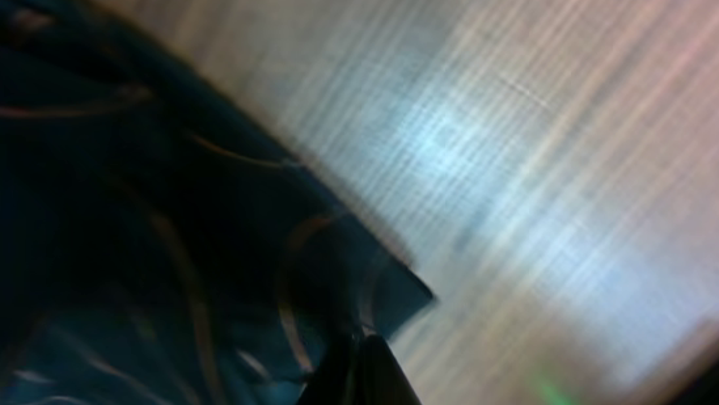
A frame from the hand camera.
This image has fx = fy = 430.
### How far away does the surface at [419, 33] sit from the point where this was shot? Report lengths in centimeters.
9.2 cm

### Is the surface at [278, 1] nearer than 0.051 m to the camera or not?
no

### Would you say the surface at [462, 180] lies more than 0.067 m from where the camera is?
yes

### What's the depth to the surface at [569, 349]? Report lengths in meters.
0.175 m

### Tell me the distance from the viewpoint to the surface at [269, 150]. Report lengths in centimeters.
9.4 cm

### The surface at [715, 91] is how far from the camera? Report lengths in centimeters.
12.9 cm

